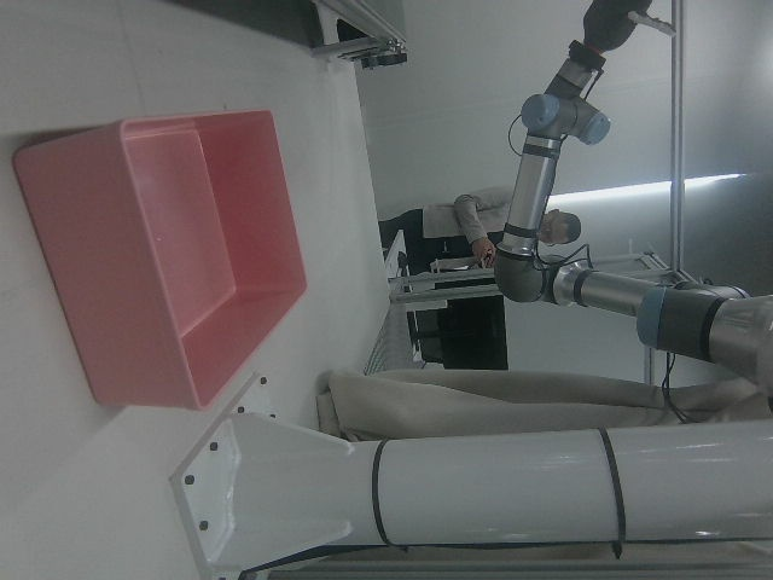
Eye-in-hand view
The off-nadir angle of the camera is 79 deg.
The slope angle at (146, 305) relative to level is 86 deg.
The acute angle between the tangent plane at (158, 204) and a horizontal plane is 1 deg.
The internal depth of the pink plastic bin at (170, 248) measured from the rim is 0.099 m.
